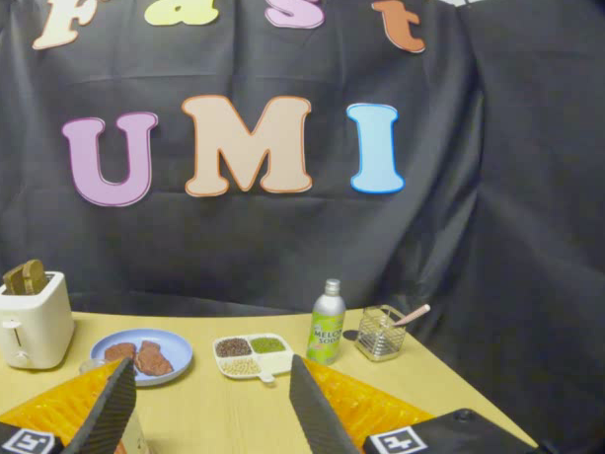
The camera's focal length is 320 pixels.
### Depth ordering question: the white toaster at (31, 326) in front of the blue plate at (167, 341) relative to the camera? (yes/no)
Yes

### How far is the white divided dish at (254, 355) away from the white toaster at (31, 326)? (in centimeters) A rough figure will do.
Approximately 44cm

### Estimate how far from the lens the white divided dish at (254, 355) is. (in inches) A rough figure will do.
Approximately 23in

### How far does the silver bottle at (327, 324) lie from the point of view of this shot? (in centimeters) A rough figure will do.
Approximately 56cm

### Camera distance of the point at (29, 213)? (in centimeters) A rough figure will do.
Approximately 77cm

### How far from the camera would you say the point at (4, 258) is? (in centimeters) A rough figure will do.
Approximately 76cm

